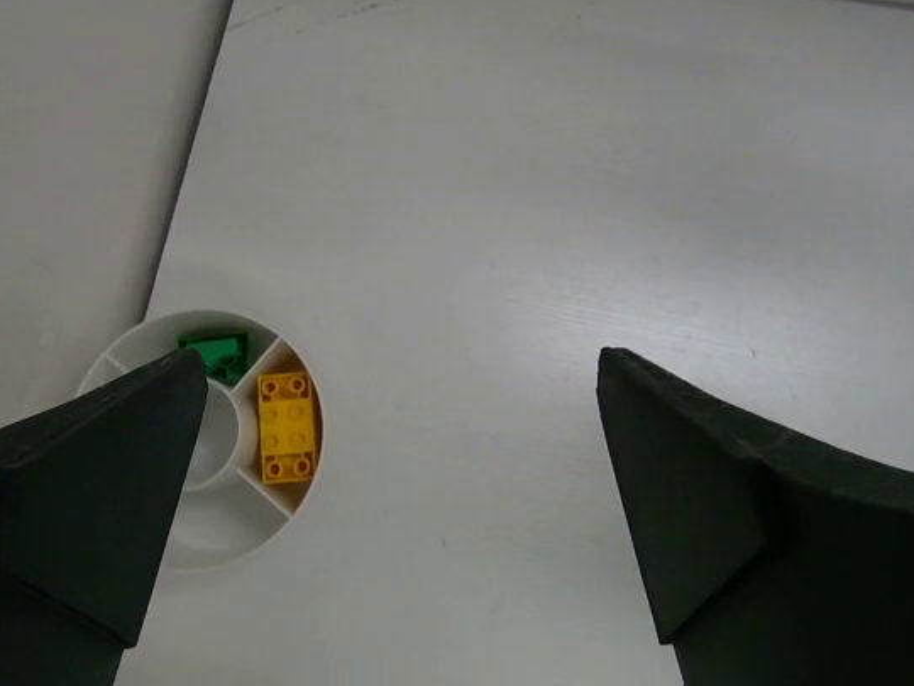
Input: For a narrow frame that holds only half the photo, left or right, which half should go in so the green lego seen at (224, 351) is included?
Output: left
Input: Which of the image's two halves, left or right, should you print if you want the yellow lego seen at (288, 427) in the print?
Output: left
